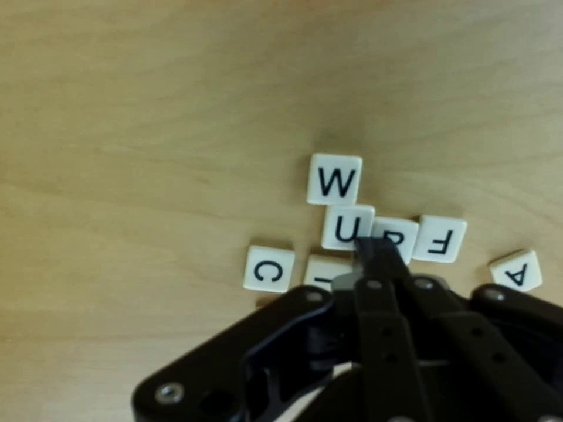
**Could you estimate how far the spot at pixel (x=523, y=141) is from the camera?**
approximately 15.7 cm

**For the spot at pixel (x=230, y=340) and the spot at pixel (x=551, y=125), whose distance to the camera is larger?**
the spot at pixel (x=551, y=125)

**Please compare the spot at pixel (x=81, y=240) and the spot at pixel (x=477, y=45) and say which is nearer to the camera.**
the spot at pixel (x=477, y=45)

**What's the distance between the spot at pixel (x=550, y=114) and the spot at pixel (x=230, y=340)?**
approximately 13.8 cm

